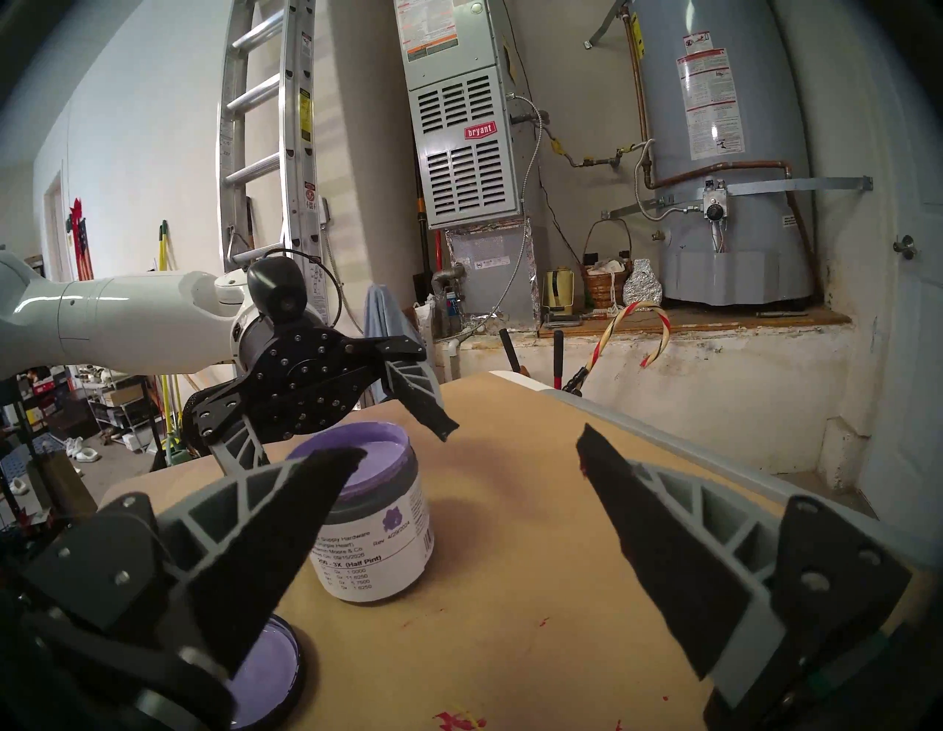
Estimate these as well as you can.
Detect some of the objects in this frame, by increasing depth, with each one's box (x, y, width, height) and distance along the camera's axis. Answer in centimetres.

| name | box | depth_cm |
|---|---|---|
| purple paint jar | [288, 422, 146, 180] | 16.4 |
| gray water heater | [630, 0, 183, 305] | 99.4 |
| aluminum ladder | [217, 0, 110, 320] | 111.0 |
| blue cloth | [364, 284, 60, 119] | 116.9 |
| crumpled foil | [623, 259, 40, 46] | 143.7 |
| wicker basket | [582, 267, 48, 42] | 148.6 |

